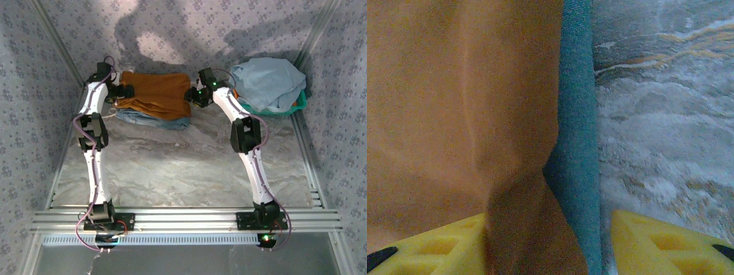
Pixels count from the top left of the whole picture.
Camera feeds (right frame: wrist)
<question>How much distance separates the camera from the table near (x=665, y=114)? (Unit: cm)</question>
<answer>11.8 cm.</answer>
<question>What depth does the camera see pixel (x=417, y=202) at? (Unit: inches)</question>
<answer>5.9 in.</answer>
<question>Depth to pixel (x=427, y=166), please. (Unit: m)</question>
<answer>0.144 m.</answer>
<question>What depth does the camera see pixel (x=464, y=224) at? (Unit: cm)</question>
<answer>8.0 cm.</answer>
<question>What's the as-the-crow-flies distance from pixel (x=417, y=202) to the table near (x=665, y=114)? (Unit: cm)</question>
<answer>16.3 cm.</answer>
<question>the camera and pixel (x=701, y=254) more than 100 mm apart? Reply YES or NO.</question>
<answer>NO.</answer>
